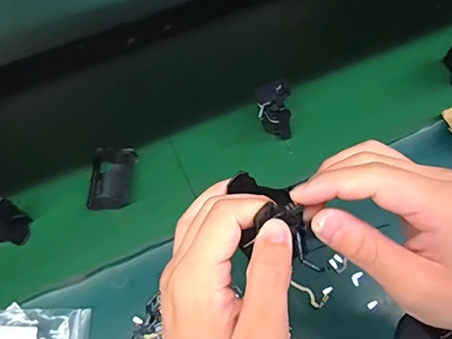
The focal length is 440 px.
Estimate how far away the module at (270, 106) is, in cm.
54.7
